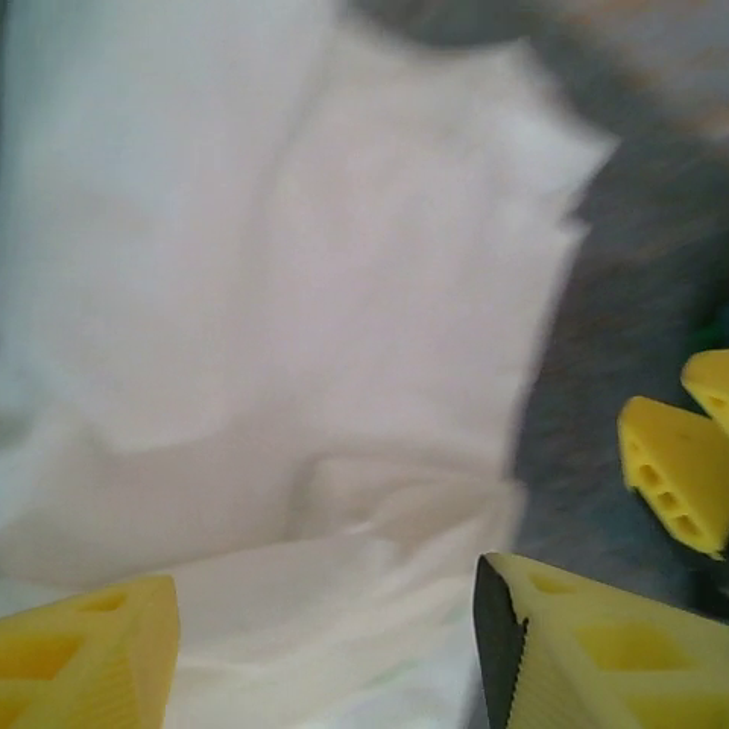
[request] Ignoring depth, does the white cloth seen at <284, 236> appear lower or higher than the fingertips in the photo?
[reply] Higher.
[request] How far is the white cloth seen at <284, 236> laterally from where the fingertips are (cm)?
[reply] Left 1.5 cm.
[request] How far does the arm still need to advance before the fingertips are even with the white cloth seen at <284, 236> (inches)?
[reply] 6.1 in.
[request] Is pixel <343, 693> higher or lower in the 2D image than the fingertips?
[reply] Lower.
